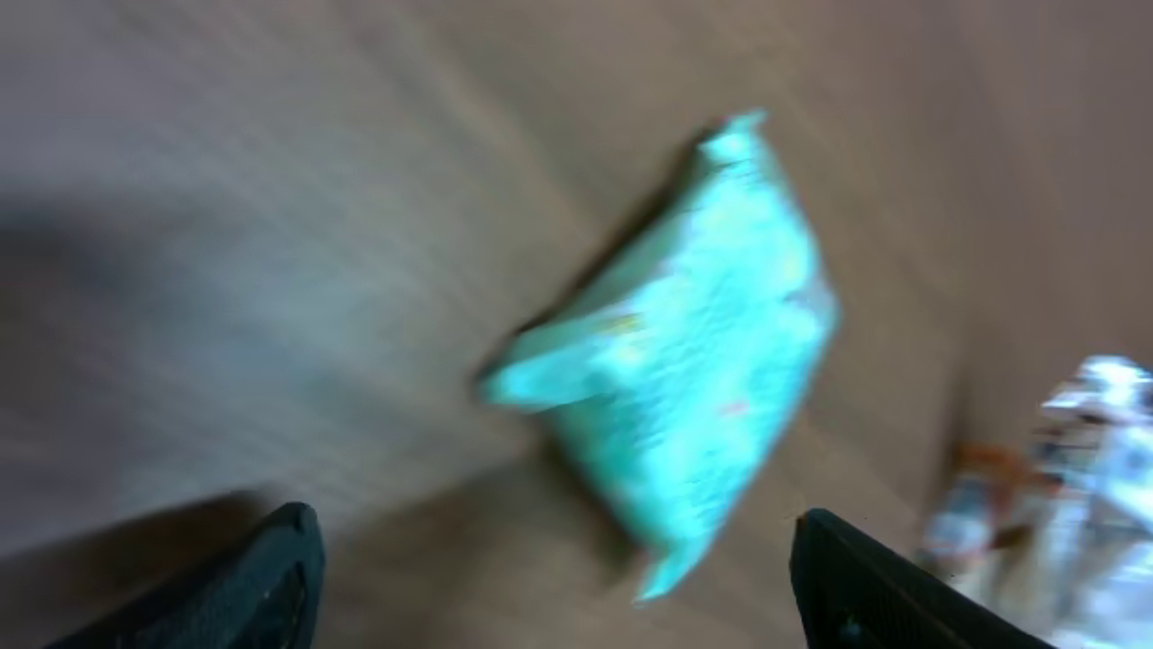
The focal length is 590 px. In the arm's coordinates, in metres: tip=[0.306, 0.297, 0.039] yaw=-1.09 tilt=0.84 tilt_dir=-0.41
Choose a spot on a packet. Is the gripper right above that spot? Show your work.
Packet: at (676, 397)
Where the gripper would land: (435, 488)
Error right in the image ≈ 0.062 m
Error up in the image ≈ 0.018 m
Image right, in the arm's axes = (cos(yaw), sin(yaw)) = (cos(-1.09), sin(-1.09)) = (0.462, -0.887)
Image up, in the arm's axes = (-sin(yaw), cos(yaw)) = (0.887, 0.462)
Move = error right × image right + error up × image up = 0.062 × (0.462, -0.887) + 0.018 × (0.887, 0.462) = (0.045, -0.047) m
New position = tip + move = (0.306, 0.297) + (0.045, -0.047) = (0.351, 0.250) m
Distance to move = √(0.045² + (-0.047)²) = 0.065 m
Lined up (within 0.02 m)? 0.065 ≥ 0.02, so no
